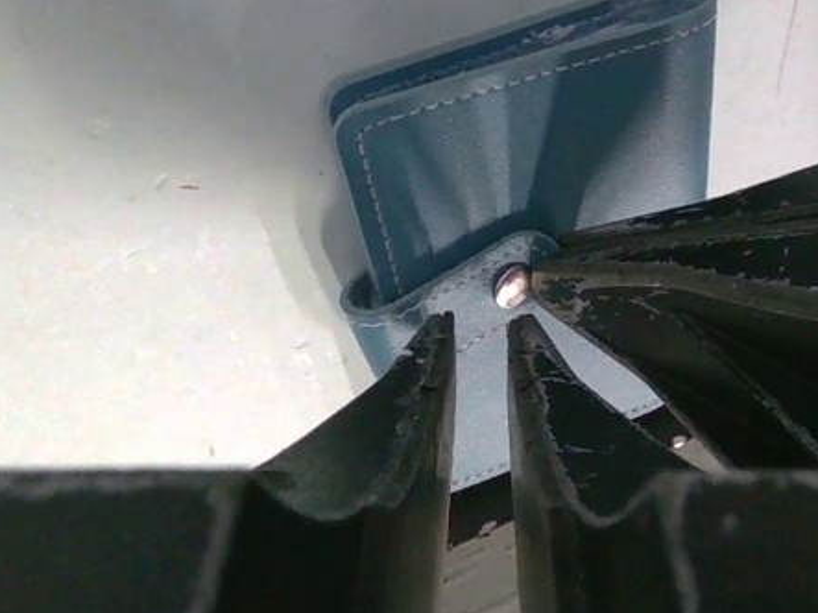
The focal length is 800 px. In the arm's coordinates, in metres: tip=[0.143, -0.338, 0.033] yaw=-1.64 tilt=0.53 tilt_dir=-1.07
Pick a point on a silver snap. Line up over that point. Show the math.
Silver snap: at (512, 288)
Spot straight below the gripper: (456, 306)
Gap right in the picture ≈ 0.011 m
Gap up in the picture ≈ 0.003 m
Picture right, in the arm's axes = (cos(yaw), sin(yaw)) = (cos(-1.64), sin(-1.64)) = (-0.069, -0.998)
Picture up, in the arm's axes = (-sin(yaw), cos(yaw)) = (0.998, -0.069)
Move = gap right × picture right + gap up × picture up = 0.011 × (-0.069, -0.998) + 0.003 × (0.998, -0.069) = (0.002, -0.011) m
Target = tip + move = (0.143, -0.338) + (0.002, -0.011) = (0.145, -0.349) m
Length of the move = √(0.002² + (-0.011)²) = 0.011 m
Already lined up (within 0.02 m)? 0.011 < 0.02, so yes
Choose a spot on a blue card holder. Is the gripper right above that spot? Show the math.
Blue card holder: at (523, 137)
Spot straight below the gripper: (456, 306)
Gap right in the picture ≈ 0.015 m
Gap up in the picture ≈ 0.032 m
Picture right, in the arm's axes = (cos(yaw), sin(yaw)) = (cos(-1.64), sin(-1.64)) = (-0.069, -0.998)
Picture up, in the arm's axes = (-sin(yaw), cos(yaw)) = (0.998, -0.069)
Move = gap right × picture right + gap up × picture up = 0.015 × (-0.069, -0.998) + 0.032 × (0.998, -0.069) = (0.031, -0.017) m
Target = tip + move = (0.143, -0.338) + (0.031, -0.017) = (0.174, -0.355) m
Length of the move = √(0.031² + (-0.017)²) = 0.035 m
Lined up (within 0.02 m)? 0.035 ≥ 0.02, so no
